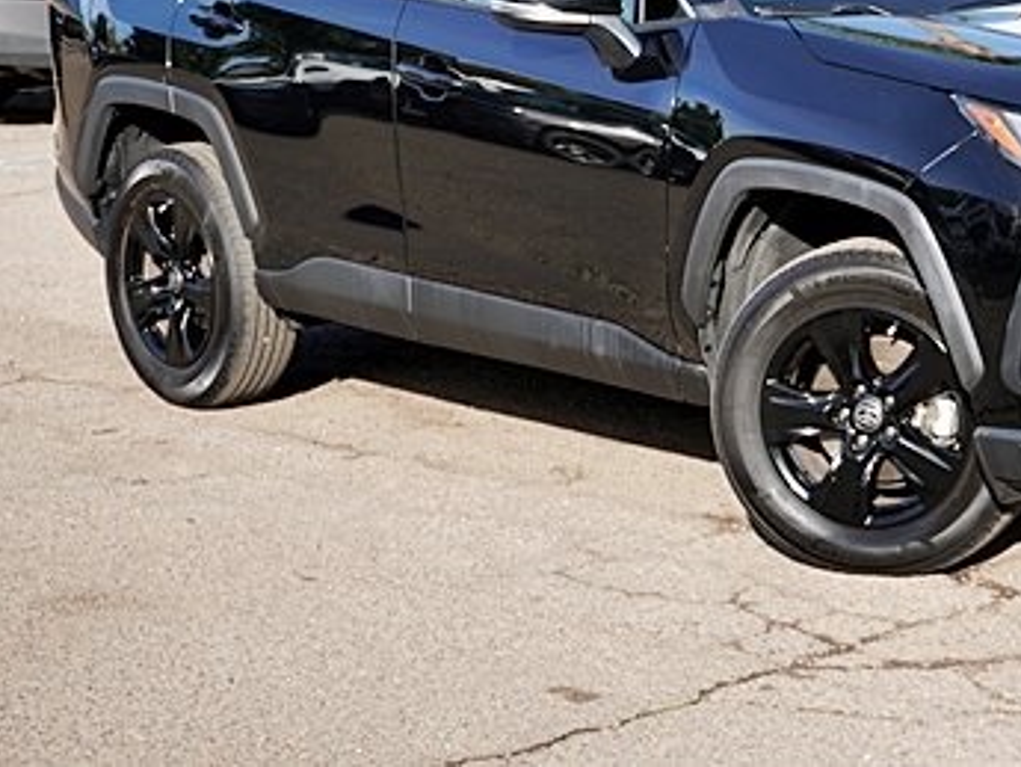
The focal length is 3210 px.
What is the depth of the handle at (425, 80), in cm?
782.7
